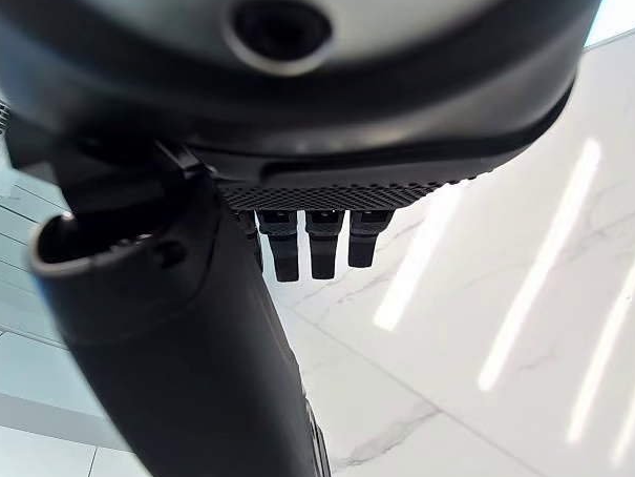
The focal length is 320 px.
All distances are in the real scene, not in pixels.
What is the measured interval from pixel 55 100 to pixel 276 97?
0.108 ft

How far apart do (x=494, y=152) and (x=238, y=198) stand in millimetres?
58

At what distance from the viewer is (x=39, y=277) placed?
0.049 m

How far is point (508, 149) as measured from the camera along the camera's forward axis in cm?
6.6

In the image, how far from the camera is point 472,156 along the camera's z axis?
0.215 feet

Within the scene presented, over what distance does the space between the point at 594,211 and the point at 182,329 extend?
72.4 centimetres

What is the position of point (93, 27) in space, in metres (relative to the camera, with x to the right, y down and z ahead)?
(-0.028, -0.027, 0.040)

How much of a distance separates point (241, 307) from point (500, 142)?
61 millimetres

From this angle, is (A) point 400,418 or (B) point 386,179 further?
(A) point 400,418

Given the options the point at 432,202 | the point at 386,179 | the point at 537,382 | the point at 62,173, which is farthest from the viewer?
the point at 432,202

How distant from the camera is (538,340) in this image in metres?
0.536

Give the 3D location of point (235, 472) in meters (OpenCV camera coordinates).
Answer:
(-0.017, 0.050, 0.065)

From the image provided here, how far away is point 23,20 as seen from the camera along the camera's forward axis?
0.128 ft

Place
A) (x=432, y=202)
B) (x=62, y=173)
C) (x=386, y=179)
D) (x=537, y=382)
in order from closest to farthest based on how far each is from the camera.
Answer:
(x=62, y=173) < (x=386, y=179) < (x=537, y=382) < (x=432, y=202)

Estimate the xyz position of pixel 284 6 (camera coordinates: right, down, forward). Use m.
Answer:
(-0.004, -0.030, 0.043)

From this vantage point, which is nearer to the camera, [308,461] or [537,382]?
[308,461]

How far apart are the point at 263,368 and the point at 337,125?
50mm

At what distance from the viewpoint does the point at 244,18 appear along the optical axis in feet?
0.142

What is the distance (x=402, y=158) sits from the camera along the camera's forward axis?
0.209 ft

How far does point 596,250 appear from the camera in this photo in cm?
53.9

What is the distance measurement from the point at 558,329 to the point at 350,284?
0.458 m

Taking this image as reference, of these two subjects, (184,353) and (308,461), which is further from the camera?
(308,461)

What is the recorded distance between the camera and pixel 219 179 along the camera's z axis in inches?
2.48
